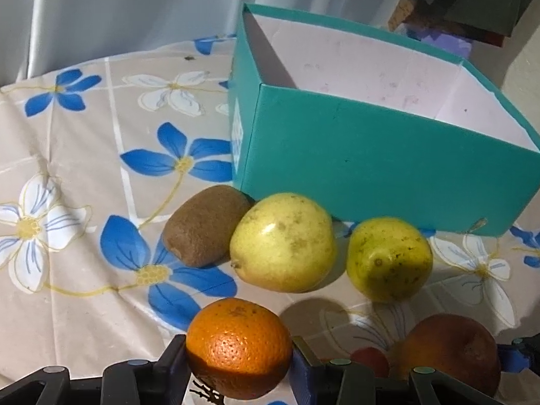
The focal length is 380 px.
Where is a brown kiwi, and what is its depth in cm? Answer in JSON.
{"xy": [197, 235], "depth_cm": 23.8}
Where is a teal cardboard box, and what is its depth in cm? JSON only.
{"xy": [367, 121], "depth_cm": 22.9}
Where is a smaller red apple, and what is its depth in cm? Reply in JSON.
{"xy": [370, 352], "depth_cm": 21.5}
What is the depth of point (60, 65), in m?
0.418
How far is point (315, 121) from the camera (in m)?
0.230
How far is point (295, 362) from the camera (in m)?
0.124
